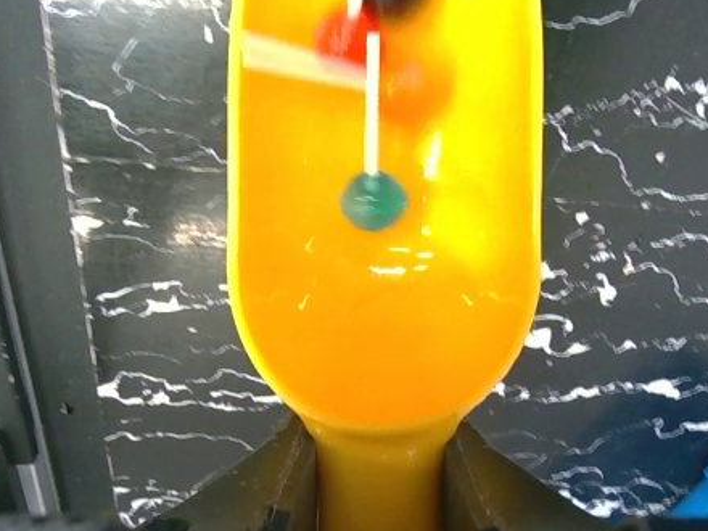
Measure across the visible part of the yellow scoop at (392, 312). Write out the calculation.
Actual size ~ 5.4 cm
Edges: (234, 312), (531, 312)
Size in the image = 531 - 234 = 297 px
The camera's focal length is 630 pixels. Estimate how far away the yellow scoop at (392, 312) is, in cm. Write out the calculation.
Distance from the camera = focal length * actual size / size in the image = 630 * 5.4 / 297 = 11.5 cm
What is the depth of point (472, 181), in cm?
11.9
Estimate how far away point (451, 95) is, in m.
0.118
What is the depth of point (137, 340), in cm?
34.3
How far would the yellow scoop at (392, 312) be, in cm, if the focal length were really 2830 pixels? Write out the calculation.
Distance from the camera = focal length * actual size / size in the image = 2830 * 5.4 / 297 = 51.5 cm
